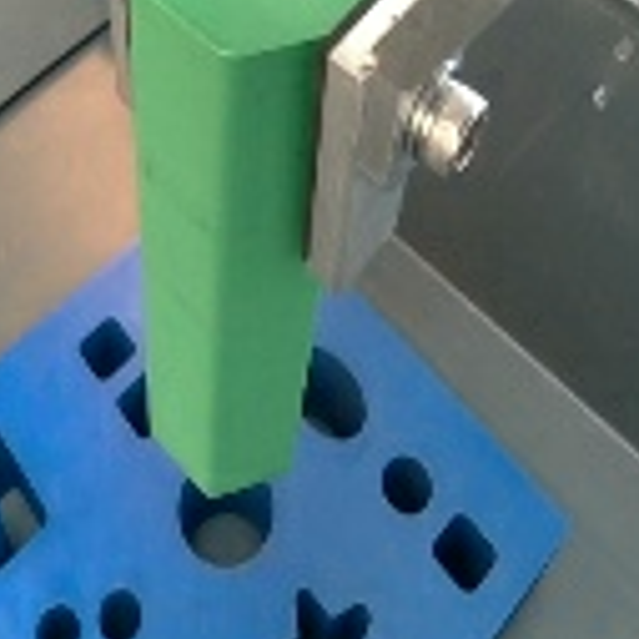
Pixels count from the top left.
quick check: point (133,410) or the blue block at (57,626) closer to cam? The blue block at (57,626)
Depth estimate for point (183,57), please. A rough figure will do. Roughly 114 millimeters
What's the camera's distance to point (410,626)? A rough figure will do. Roughly 336 millimeters
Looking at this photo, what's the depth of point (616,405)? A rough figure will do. Roughly 439 millimeters
